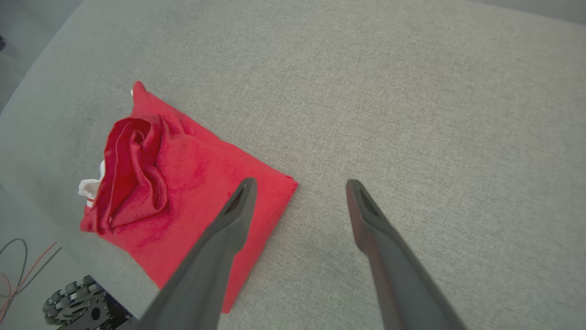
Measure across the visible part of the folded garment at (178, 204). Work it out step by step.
Actual span ≈ 14.7 cm
Opposite edges: (143, 269), (216, 135)
Apparent span = √((216 - 143)² + (269 - 135)²) = 153 px
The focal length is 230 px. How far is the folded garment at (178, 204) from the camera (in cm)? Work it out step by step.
Distance from the camera = focal length · actual span / apparent span = 230 · 14.7 / 153 = 22.1 cm
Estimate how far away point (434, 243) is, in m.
0.184
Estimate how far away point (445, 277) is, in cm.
17.6
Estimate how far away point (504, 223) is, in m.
0.177
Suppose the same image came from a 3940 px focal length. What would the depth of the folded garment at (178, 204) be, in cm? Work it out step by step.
Distance from the camera = focal length · actual span / apparent span = 3940 · 14.7 / 153 = 378.5 cm
